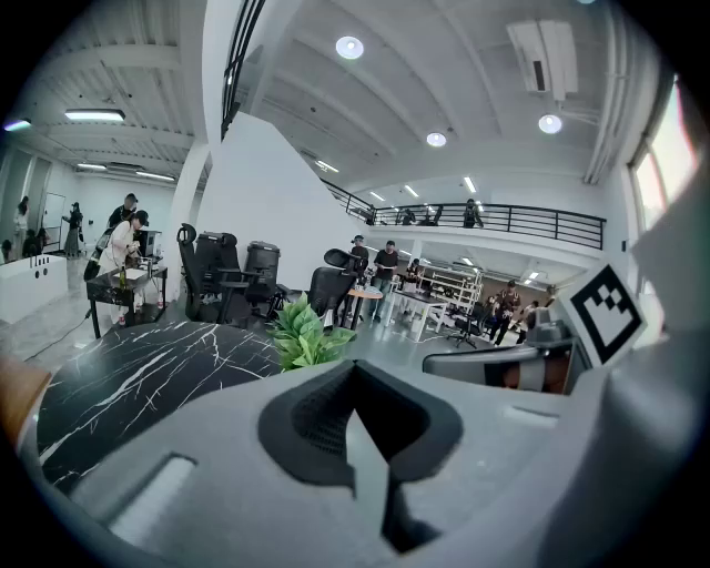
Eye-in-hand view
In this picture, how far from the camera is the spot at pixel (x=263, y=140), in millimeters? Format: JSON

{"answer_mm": 2587}

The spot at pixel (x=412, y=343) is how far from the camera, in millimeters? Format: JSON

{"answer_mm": 2752}

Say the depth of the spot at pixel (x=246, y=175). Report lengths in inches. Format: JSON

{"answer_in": 102.1}

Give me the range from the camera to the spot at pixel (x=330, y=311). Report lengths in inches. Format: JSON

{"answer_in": 57.9}

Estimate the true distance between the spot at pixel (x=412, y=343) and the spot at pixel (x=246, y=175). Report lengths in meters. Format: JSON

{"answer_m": 4.416}

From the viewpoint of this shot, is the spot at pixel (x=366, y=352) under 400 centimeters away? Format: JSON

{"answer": true}

